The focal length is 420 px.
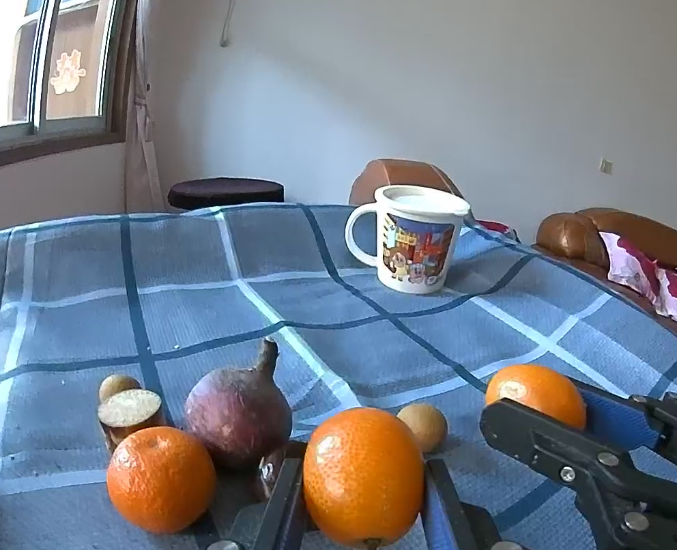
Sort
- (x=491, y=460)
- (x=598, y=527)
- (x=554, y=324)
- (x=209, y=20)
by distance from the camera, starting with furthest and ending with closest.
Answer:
(x=209, y=20) → (x=554, y=324) → (x=491, y=460) → (x=598, y=527)

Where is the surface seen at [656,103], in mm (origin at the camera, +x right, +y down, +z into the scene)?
(2206, -1398, 2200)

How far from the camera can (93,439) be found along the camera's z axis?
0.183m

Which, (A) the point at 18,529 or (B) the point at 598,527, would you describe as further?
(A) the point at 18,529

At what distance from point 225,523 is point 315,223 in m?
0.373

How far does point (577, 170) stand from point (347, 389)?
2.806 m

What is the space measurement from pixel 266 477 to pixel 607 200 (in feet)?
10.016

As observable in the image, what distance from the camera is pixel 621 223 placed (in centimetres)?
224.6

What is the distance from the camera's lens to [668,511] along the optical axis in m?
0.072

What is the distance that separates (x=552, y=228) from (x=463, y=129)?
2.679 ft

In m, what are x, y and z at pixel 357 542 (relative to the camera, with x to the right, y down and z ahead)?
(0.004, 0.066, 0.089)

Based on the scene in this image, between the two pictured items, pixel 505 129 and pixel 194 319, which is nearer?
pixel 194 319

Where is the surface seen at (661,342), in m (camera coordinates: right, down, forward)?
(0.287, 0.044, 0.290)

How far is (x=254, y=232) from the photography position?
17.58 inches

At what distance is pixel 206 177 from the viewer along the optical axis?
254.4 cm

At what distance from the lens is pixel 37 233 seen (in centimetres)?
35.0

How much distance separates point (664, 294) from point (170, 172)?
307.3cm

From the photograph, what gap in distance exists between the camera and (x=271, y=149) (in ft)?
8.176

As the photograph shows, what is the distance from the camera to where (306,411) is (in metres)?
0.230

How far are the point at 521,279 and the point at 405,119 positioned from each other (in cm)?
221.7

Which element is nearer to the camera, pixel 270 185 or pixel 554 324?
pixel 554 324

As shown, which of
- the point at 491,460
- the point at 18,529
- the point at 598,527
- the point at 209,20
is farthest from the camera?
the point at 209,20

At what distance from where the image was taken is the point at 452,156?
2.470m
